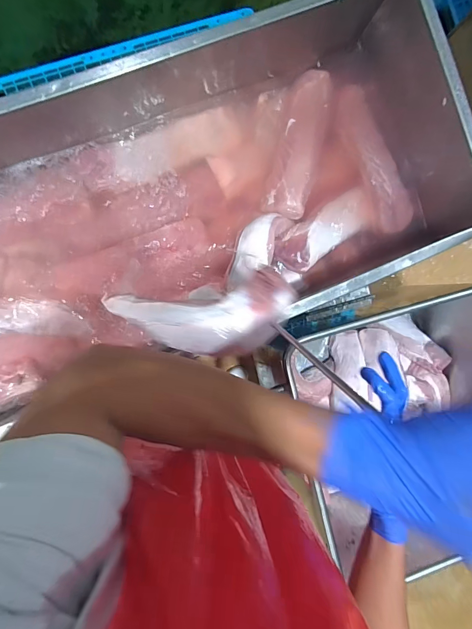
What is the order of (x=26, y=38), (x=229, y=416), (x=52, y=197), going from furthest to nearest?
(x=26, y=38), (x=52, y=197), (x=229, y=416)

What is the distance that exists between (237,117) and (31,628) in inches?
45.81

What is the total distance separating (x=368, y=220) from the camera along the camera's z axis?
41.56 inches

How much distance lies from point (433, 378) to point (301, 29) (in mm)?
1170

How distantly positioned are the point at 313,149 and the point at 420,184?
335mm

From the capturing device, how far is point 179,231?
1.01 metres

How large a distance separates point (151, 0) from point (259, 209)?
2.871ft

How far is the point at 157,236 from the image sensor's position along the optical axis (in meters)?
1.00

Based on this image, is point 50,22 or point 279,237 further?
point 50,22

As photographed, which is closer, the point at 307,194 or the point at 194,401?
the point at 194,401

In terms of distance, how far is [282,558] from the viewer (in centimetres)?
26.7

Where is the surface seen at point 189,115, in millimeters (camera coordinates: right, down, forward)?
(-134, -569, 1014)

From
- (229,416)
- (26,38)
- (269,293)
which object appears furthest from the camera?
(26,38)

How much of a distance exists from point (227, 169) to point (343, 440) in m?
0.98

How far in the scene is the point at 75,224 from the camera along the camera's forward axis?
1.00 meters

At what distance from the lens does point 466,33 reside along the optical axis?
1.25 m

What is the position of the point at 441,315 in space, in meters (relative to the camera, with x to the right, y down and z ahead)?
(0.730, 0.004, 1.262)

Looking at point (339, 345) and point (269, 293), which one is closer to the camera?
point (269, 293)

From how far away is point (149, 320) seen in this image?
0.68 m

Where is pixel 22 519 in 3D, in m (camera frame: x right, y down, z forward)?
(-0.112, 0.108, 0.188)

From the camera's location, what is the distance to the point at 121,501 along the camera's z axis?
9.05 inches

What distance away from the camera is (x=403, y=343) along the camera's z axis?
1270 mm

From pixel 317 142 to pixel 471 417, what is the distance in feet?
3.41
